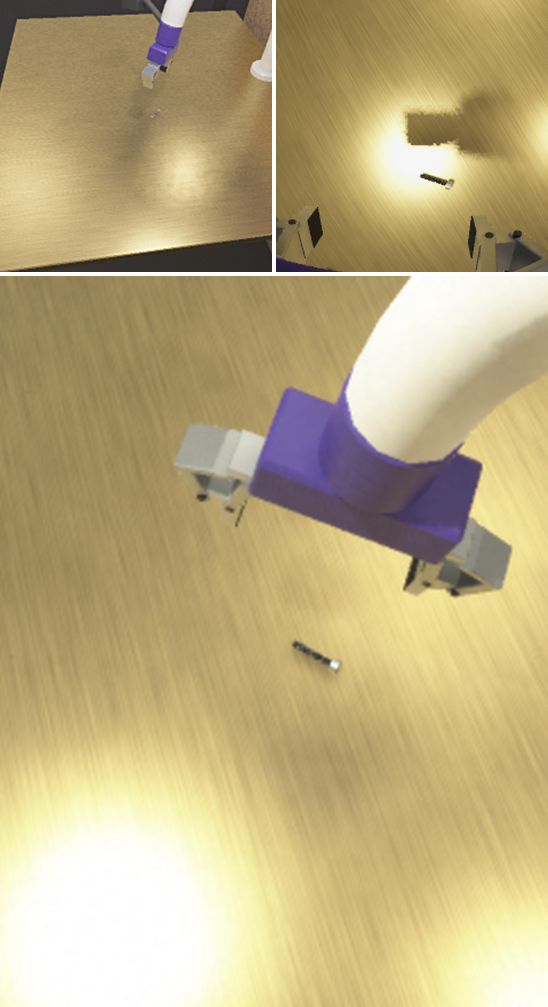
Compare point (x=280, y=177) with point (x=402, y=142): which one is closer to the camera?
point (x=402, y=142)
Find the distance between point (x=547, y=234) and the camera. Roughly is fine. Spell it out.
two hundred forty-six millimetres
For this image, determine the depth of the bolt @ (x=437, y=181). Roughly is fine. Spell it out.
two hundred sixty-two millimetres
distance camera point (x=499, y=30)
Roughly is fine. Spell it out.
two hundred twenty-eight millimetres
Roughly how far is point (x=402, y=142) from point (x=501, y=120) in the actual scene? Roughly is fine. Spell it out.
one hundred four millimetres
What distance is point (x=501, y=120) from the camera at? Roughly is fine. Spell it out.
two hundred forty-two millimetres
